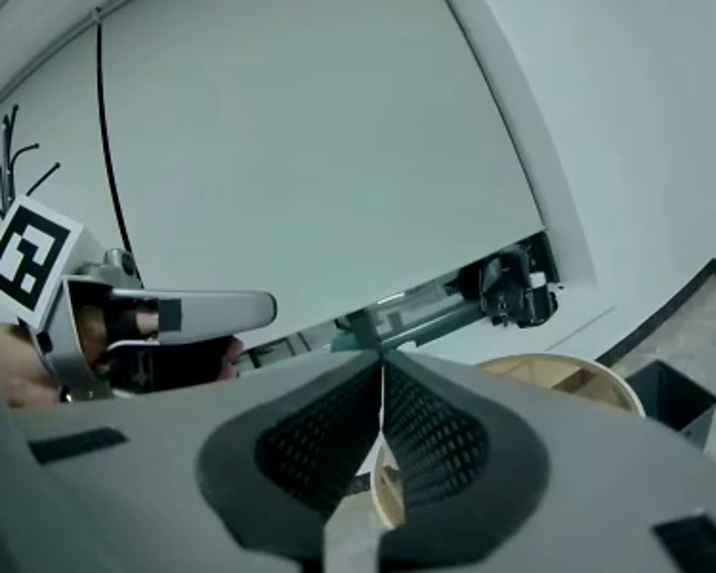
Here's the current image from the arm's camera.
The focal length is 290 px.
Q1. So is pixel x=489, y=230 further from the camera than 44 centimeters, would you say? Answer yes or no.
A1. yes

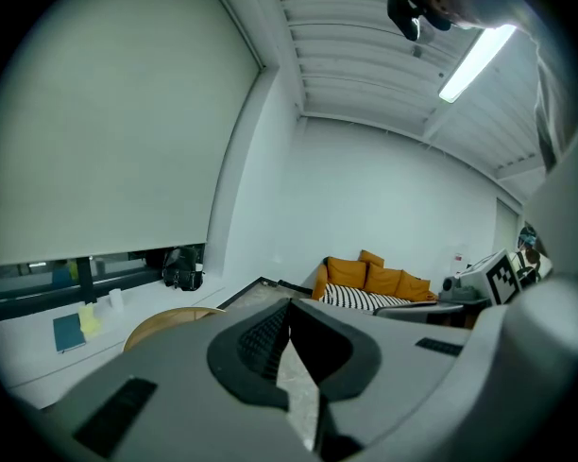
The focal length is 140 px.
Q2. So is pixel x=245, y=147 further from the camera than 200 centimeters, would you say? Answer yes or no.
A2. no

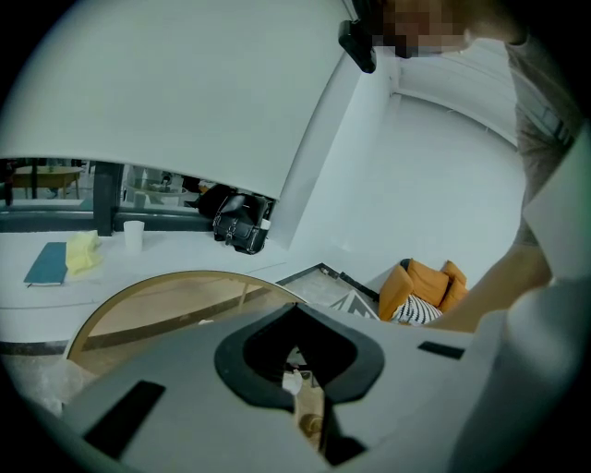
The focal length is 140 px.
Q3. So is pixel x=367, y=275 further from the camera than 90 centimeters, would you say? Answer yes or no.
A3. yes

